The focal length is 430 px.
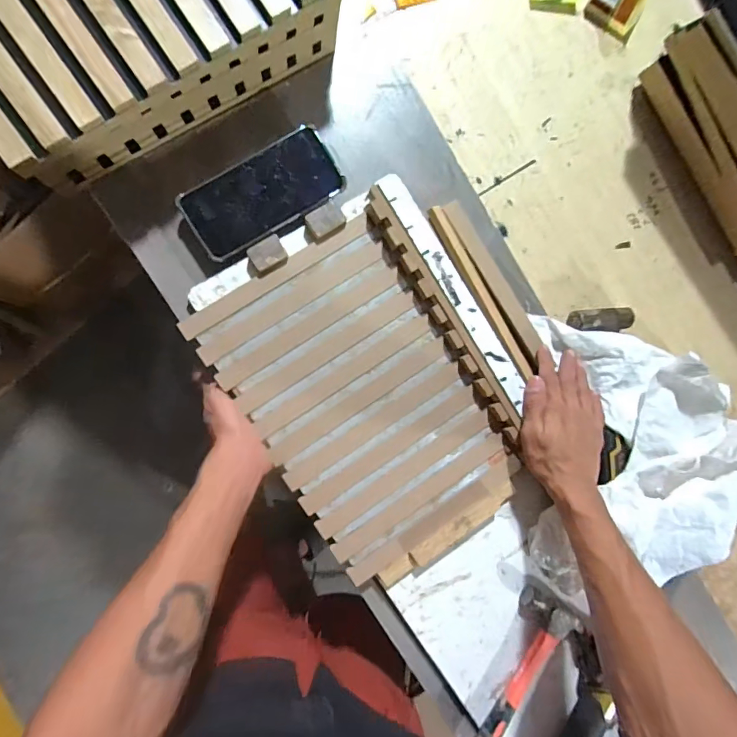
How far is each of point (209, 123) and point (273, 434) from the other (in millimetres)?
347

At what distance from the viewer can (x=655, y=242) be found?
0.57 m

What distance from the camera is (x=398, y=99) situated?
1.678 ft

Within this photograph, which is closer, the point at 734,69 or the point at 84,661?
the point at 84,661

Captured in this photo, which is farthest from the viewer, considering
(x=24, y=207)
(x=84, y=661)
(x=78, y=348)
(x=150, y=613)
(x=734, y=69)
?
(x=78, y=348)

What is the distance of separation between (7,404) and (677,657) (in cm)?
140.3

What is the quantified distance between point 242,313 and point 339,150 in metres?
0.22

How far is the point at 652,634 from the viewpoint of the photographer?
1.068 feet

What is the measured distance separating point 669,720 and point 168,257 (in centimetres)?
57.5

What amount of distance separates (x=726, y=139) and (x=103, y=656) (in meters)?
0.78

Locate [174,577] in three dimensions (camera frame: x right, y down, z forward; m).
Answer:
(-0.152, 0.164, 0.341)

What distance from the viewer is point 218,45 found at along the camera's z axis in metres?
0.38

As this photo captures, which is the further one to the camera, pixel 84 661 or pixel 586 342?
pixel 586 342

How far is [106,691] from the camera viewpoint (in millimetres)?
281

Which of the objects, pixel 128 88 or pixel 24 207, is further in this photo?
pixel 24 207

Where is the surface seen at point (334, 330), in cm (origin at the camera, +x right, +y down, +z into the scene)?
(-3.7, -4.1, 47.2)

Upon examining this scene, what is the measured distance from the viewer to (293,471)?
1.519 ft

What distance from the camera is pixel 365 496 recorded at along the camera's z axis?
48.0 centimetres

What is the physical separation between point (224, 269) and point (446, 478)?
13.17 inches

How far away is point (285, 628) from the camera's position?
56.5 cm

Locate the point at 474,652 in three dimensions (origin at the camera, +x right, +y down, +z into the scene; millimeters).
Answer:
(124, 332, 506)

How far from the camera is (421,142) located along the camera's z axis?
0.51 m

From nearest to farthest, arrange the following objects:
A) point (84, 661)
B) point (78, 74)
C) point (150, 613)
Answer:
point (84, 661) → point (150, 613) → point (78, 74)
